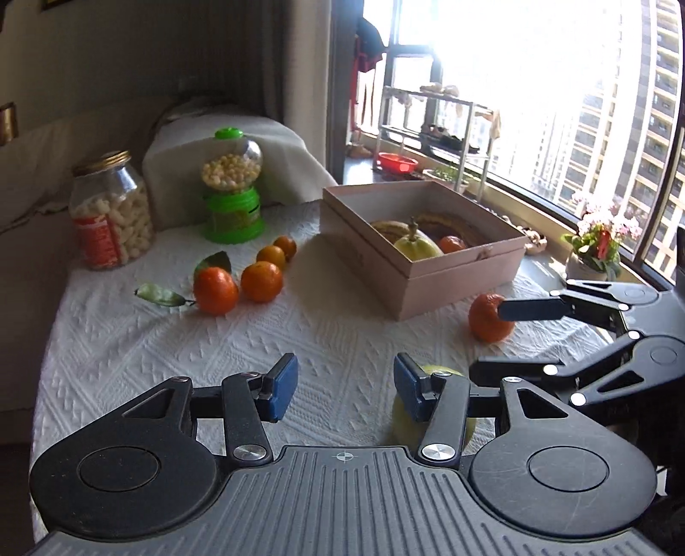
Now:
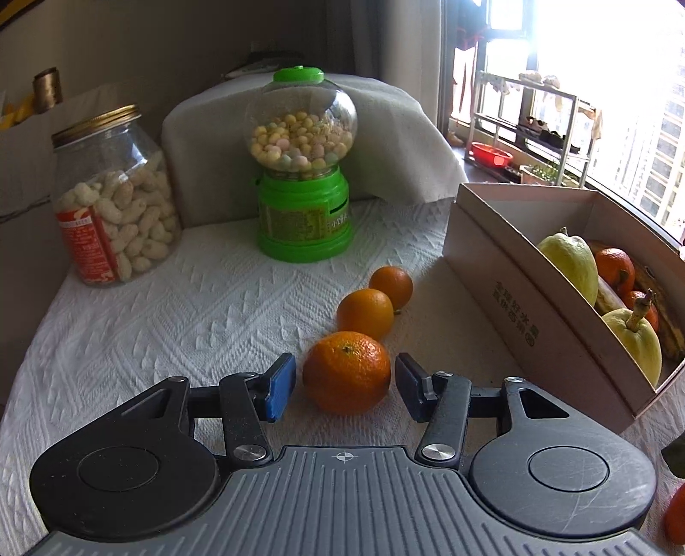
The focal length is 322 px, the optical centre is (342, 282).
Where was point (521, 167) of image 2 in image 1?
[424, 171]
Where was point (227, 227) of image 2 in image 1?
[185, 229]
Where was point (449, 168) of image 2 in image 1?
[321, 179]
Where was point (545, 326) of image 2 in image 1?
[365, 251]
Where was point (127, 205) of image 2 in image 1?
[128, 214]
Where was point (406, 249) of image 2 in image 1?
[296, 231]
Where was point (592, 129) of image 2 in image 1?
[491, 130]
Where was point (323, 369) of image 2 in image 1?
[250, 275]
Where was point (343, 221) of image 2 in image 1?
[257, 217]
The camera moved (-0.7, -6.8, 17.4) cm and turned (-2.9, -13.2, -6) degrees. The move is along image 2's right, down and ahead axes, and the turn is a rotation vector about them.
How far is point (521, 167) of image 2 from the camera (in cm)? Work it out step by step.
In image 1: (424, 171)
Lens distortion: too large to triangulate
Depth by eye ≈ 172.9 cm
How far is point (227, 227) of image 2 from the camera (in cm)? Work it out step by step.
In image 1: (185, 229)
Lens distortion: too large to triangulate
Depth by eye ≈ 30.0 cm
